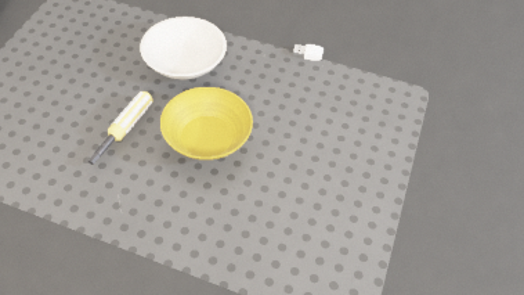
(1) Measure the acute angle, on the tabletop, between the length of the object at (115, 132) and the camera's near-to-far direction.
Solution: 21°
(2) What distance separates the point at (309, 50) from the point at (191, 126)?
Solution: 0.156 m
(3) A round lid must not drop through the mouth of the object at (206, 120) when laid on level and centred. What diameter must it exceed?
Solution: 0.080 m
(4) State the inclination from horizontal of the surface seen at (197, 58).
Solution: 0°
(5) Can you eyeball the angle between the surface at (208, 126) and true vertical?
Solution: 90°
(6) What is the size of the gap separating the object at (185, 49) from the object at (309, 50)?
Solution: 0.073 m
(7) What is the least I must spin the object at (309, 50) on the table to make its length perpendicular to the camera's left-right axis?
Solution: 85°
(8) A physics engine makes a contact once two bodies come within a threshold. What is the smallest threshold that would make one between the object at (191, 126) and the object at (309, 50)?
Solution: 0.101 m
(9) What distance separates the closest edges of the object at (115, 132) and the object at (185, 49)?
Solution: 0.023 m
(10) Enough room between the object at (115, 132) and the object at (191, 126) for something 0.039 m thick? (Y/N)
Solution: N
